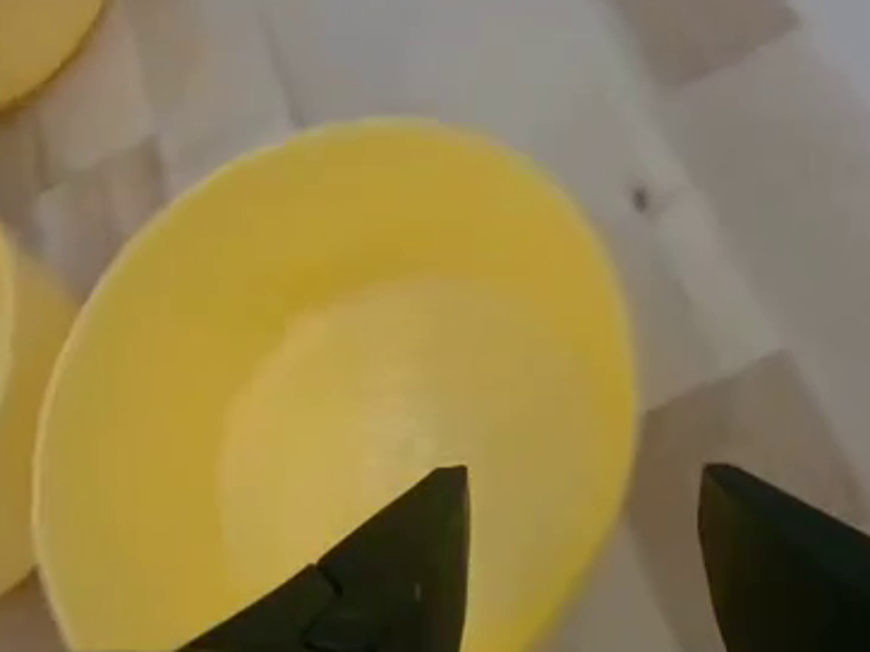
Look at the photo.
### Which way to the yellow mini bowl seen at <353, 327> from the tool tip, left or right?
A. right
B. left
B.

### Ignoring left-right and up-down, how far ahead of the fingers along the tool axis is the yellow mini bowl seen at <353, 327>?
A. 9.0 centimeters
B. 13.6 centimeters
A.

